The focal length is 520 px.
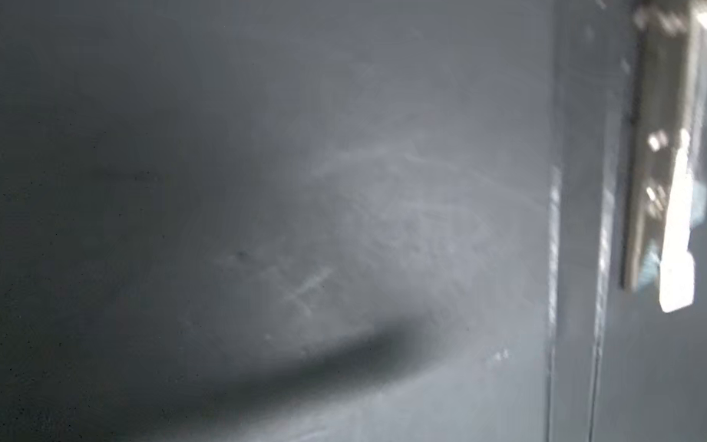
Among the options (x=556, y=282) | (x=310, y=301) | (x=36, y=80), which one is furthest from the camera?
(x=556, y=282)

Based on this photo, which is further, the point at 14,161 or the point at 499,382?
the point at 499,382

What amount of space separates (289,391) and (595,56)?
0.083 m

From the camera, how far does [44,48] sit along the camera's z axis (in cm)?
6.5

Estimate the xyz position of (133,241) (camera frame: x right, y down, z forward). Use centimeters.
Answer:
(-3.0, 0.3, 7.4)

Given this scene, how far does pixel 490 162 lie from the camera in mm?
95

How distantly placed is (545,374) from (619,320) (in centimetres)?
2.6

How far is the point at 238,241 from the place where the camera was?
3.17 inches

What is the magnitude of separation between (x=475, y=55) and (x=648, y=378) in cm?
11.6

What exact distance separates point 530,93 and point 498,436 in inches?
3.07

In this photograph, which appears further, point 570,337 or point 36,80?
point 570,337

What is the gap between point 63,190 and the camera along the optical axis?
0.228 ft

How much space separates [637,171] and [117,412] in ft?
0.371

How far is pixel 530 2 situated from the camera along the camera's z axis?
0.088m

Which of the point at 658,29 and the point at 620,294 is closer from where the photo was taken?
the point at 658,29

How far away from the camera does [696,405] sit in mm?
168

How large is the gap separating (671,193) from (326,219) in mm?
83

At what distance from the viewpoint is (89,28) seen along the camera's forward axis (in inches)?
2.59

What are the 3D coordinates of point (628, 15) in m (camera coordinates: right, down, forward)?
(0.053, -0.037, 0.098)

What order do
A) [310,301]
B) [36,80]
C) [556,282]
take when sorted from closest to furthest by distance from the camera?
[36,80] < [310,301] < [556,282]

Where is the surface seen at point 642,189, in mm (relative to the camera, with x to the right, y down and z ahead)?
(68, -7, 115)

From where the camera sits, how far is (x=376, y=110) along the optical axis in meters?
0.083

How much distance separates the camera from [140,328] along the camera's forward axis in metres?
0.078
